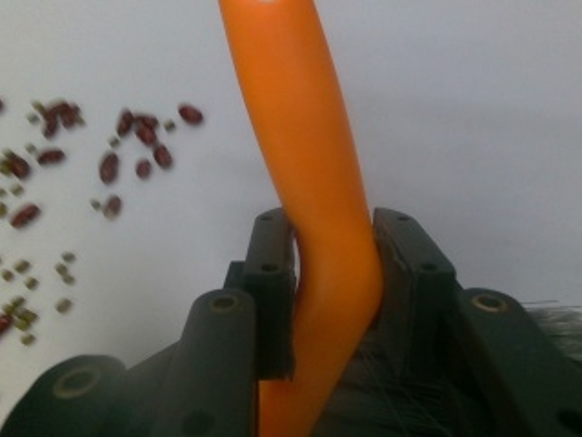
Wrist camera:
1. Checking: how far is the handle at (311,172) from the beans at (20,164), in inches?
8.0
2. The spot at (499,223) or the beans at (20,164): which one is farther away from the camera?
beans at (20,164)
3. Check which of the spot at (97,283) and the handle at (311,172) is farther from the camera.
spot at (97,283)
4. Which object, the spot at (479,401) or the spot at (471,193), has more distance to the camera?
spot at (471,193)
